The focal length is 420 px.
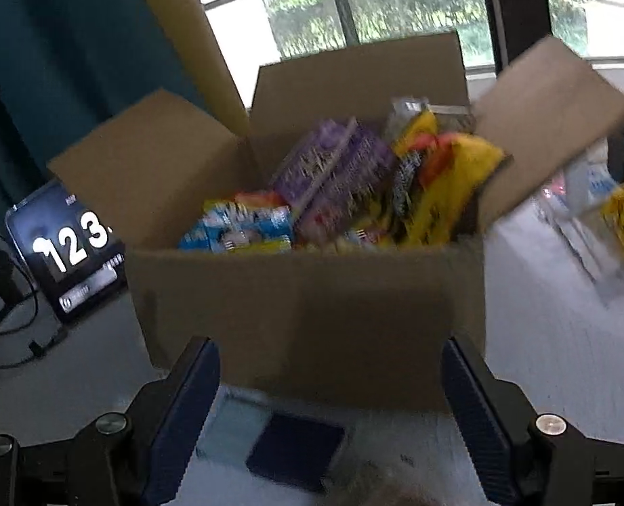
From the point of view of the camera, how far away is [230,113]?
20.50 inches

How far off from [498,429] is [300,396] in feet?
0.746

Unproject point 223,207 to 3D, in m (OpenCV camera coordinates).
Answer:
(-0.082, -0.042, 0.378)

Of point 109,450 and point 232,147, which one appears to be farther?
point 232,147

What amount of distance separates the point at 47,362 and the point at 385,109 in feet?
1.625

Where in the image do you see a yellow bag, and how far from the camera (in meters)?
(443, 189), 0.289 meters

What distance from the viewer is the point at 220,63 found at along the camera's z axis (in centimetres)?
48.5

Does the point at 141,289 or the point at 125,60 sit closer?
the point at 141,289

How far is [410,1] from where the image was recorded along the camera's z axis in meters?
1.561

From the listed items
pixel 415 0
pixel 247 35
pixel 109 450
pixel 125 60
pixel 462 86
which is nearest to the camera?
pixel 109 450

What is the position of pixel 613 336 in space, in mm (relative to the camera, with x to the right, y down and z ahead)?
(233, 68, 259)

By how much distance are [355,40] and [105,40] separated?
5.113 feet

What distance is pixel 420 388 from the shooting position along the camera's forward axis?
0.252m

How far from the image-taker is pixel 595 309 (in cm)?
28.7

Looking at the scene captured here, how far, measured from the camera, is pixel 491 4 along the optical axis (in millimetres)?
418

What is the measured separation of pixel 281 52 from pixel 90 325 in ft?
5.650

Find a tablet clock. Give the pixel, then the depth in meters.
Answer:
(78, 249), 0.486 meters

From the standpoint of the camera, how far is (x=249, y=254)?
0.857ft

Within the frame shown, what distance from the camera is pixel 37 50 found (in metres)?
0.419

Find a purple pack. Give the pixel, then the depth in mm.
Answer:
(341, 170), 317 mm

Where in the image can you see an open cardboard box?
[307,317]
